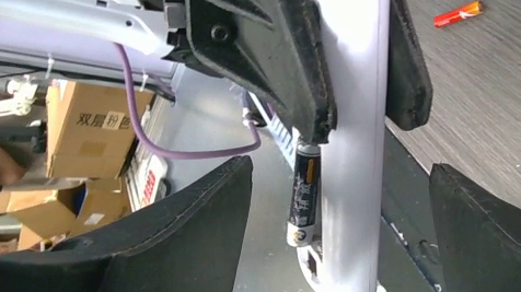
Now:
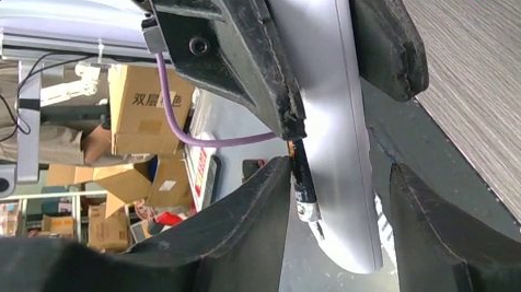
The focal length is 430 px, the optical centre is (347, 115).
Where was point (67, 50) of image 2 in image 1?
[10, 62]
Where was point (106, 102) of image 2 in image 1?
[40, 123]
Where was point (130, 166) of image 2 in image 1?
[53, 197]
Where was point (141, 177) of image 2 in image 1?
[65, 210]
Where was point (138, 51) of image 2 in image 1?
[92, 69]
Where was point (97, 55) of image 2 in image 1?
[46, 70]
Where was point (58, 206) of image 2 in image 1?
out of view
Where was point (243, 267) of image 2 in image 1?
on the gripper
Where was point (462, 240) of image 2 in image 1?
on the gripper
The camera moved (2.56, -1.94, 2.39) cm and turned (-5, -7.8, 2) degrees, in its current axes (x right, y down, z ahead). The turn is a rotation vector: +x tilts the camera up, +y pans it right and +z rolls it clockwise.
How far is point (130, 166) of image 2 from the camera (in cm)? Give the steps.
In image 1: (53, 197)
Lens distortion: small
With the camera's turn undone = (53, 197) rotated by (5, 7.8, -2) degrees = (137, 162)
Disparity in x = 137 − 130 = 7 px, too small to triangulate
Depth ≈ 277.4 cm
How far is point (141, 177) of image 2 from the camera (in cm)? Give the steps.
In image 1: (65, 210)
Lens distortion: small
With the camera's turn undone = (65, 210) rotated by (5, 7.8, -2) degrees = (148, 174)
Disparity in x = 148 − 141 = 7 px, too small to triangulate
Depth ≈ 287.1 cm
